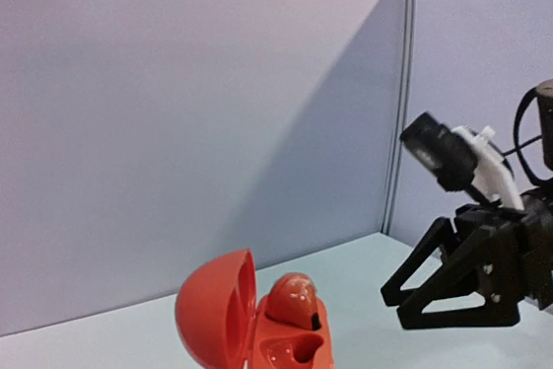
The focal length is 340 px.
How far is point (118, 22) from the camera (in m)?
0.452
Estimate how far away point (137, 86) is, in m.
0.517
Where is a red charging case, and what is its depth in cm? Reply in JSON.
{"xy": [224, 331], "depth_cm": 7.8}
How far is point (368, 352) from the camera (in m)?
0.561
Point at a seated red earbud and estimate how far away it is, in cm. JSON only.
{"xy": [292, 299], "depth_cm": 8.6}
